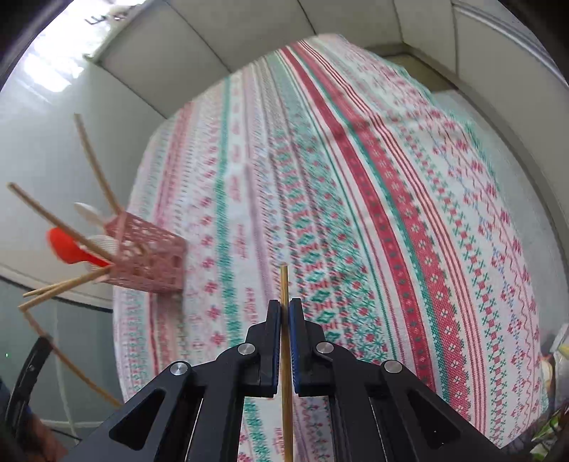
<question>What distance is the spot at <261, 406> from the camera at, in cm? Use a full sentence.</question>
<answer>Looking through the camera, the spot at <261, 406> is about 16.6 cm away.</answer>
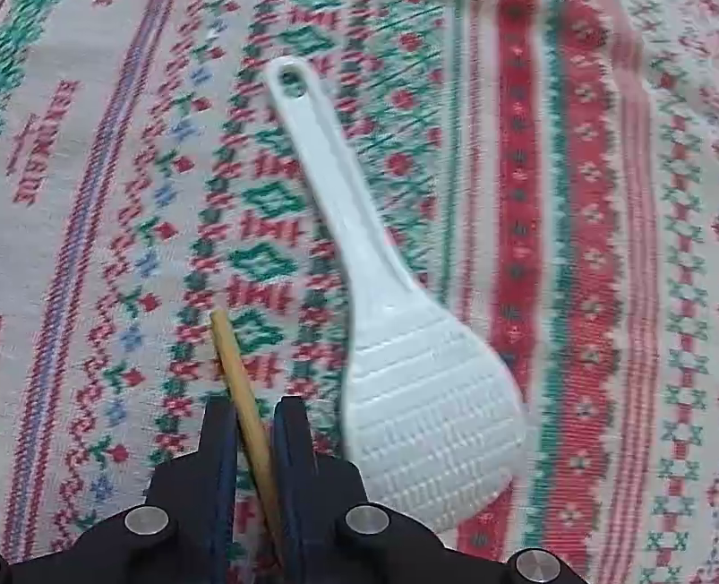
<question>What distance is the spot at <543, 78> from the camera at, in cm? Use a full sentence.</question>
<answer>Looking through the camera, the spot at <543, 78> is about 17.9 cm away.</answer>
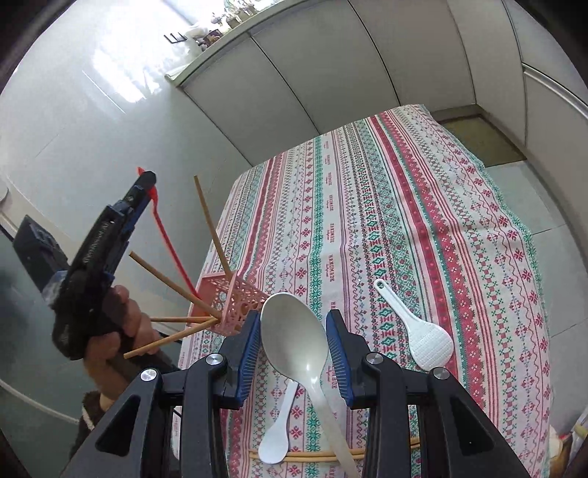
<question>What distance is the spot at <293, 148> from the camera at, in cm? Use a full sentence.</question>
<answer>Looking through the camera, the spot at <293, 148> is about 59.5 cm away.</answer>
